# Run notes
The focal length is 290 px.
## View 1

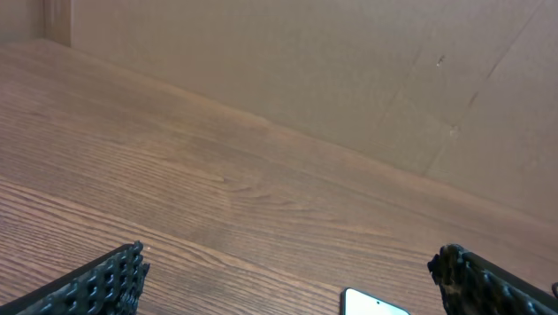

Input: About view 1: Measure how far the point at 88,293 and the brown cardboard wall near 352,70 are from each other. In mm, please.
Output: roughly 567 mm
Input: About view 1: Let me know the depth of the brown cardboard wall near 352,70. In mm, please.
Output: roughly 561 mm
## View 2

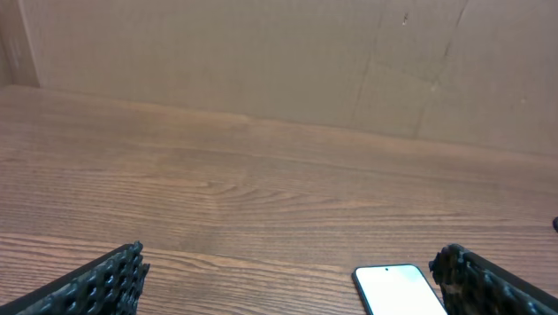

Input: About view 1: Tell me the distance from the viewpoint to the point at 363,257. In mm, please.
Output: roughly 358 mm
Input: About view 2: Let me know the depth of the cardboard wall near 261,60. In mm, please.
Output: roughly 565 mm
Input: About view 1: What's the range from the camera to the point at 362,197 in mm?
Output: roughly 476 mm
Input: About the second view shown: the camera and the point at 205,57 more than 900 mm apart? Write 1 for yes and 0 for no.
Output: 0
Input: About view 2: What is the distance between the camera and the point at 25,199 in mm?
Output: roughly 329 mm
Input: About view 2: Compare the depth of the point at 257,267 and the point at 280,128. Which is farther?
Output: the point at 280,128
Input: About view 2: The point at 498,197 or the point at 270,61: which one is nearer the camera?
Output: the point at 498,197
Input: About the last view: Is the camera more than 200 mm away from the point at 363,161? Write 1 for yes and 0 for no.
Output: 1
